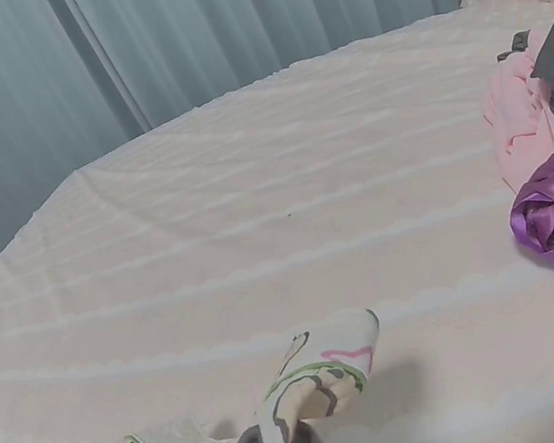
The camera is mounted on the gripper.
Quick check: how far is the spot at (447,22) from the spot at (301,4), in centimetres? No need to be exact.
Around 57 cm, point to point.

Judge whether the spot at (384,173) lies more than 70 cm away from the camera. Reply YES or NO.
NO

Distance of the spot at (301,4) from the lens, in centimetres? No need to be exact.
It's about 112 cm away.

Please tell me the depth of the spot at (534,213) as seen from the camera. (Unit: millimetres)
Maybe 183 mm.

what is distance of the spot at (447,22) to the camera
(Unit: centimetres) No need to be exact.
Estimated at 75 cm.

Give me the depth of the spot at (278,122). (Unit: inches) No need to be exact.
About 23 in from the camera.

